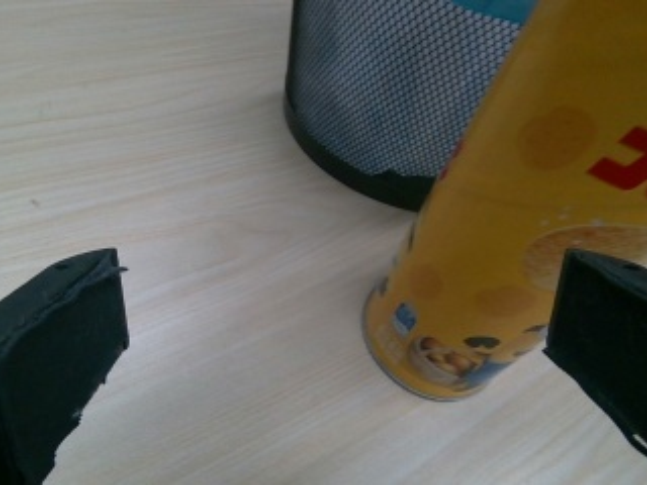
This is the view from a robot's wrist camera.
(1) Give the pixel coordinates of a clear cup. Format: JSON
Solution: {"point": null}
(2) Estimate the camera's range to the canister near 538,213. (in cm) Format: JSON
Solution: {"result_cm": 12.1}
